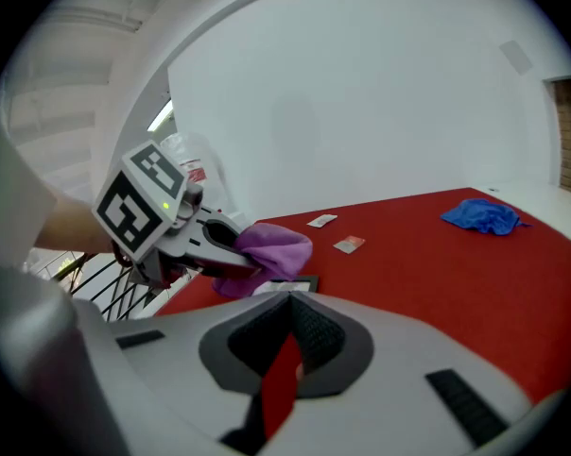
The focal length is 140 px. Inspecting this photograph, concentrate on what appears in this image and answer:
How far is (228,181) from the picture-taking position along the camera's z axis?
2.596 feet

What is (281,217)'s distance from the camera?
2.509 feet

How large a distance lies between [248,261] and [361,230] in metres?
0.373

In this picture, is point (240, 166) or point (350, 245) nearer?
point (350, 245)

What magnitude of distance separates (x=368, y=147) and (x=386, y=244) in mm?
441

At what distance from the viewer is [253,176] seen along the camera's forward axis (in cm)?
72.8

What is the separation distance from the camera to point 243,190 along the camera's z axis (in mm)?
785

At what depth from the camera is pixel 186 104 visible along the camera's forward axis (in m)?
0.643

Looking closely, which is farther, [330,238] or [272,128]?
[272,128]

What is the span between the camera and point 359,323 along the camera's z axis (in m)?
0.057

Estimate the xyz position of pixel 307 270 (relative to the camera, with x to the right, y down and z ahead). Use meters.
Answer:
(0.053, 0.102, 0.334)

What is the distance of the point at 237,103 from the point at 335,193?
690 millimetres

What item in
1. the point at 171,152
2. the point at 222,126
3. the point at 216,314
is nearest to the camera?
the point at 216,314

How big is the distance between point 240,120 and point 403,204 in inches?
34.01

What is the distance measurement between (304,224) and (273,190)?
269mm

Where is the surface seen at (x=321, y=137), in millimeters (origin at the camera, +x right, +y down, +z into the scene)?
(160, -398, 549)

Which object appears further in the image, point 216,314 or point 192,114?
point 192,114

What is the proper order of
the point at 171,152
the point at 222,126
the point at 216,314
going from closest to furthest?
the point at 216,314
the point at 171,152
the point at 222,126

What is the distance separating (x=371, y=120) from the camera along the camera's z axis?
452 mm

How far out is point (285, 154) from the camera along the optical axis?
631mm

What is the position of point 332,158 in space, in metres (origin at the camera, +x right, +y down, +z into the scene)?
(0.208, -0.310, 0.575)

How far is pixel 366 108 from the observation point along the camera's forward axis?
1.427 feet
